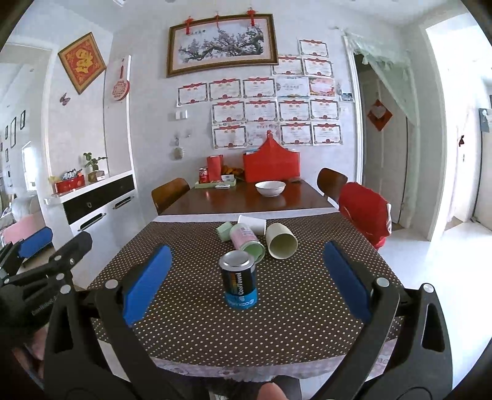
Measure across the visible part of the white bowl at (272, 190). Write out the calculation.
True span ≈ 15.0 cm
Opposite edges: (256, 188), (284, 188)
Apparent span = 284 - 256 = 28 px
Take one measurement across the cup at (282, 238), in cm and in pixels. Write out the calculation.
True span ≈ 8.1 cm
Opposite edges: (268, 250), (291, 232)
Apparent span = √((291 - 268)² + (250 - 232)²) = 29 px
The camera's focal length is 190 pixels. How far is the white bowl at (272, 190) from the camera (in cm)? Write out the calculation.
Distance = focal length · true span / apparent span = 190 · 15.0 / 28 = 101.8 cm
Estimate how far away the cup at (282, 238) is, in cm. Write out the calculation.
Distance = focal length · true span / apparent span = 190 · 8.1 / 29 = 53.1 cm
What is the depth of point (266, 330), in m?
0.271
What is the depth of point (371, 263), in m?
0.399
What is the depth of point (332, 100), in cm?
140.3
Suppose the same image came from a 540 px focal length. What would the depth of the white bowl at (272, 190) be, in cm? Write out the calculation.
Distance = focal length · true span / apparent span = 540 · 15.0 / 28 = 289.3 cm
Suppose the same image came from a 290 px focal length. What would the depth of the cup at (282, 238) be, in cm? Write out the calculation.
Distance = focal length · true span / apparent span = 290 · 8.1 / 29 = 81.0 cm
